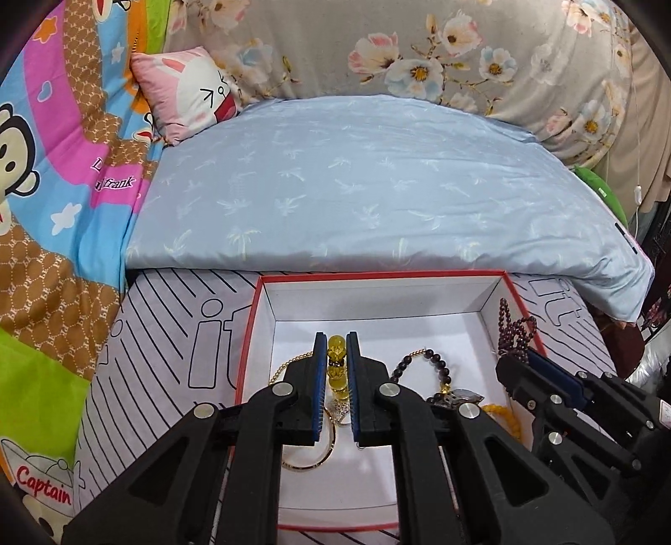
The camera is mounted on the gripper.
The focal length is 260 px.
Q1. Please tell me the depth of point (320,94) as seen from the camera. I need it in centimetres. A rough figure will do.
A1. 79 centimetres from the camera.

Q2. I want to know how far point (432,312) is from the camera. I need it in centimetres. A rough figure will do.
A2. Depth: 25 centimetres.

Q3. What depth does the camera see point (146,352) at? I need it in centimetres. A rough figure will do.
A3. It's about 21 centimetres away.

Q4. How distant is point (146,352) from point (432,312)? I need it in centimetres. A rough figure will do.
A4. Just about 30 centimetres.

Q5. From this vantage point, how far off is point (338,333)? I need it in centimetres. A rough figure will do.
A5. Depth: 24 centimetres.

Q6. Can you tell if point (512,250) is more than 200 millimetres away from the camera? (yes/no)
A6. yes

